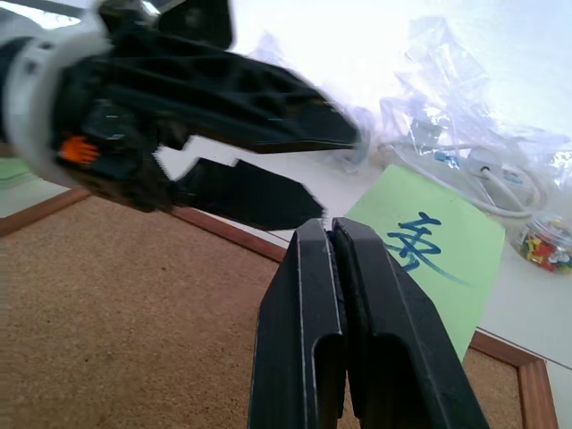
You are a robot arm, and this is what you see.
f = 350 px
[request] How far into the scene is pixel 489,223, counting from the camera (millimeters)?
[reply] 148 mm, roughly.
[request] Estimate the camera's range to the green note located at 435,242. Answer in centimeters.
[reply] Close to 13.1 cm.
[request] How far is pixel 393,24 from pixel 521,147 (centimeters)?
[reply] Just about 23.0 cm.
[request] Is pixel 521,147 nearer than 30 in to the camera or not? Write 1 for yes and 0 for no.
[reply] 1
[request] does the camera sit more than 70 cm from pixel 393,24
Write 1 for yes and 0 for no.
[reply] 0
